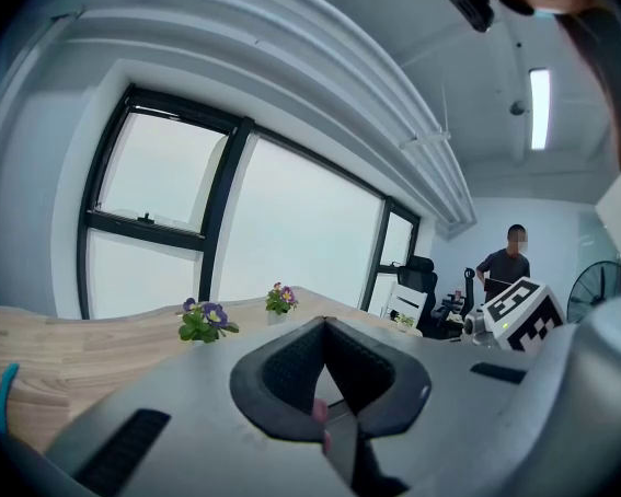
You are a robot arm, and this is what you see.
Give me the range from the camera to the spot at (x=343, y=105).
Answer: 898mm
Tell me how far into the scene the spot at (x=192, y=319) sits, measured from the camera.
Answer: 286mm
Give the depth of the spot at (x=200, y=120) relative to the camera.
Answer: 791mm
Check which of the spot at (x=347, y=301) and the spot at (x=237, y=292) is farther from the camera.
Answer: the spot at (x=347, y=301)
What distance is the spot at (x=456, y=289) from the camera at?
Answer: 2316mm
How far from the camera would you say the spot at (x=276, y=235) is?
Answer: 1275mm
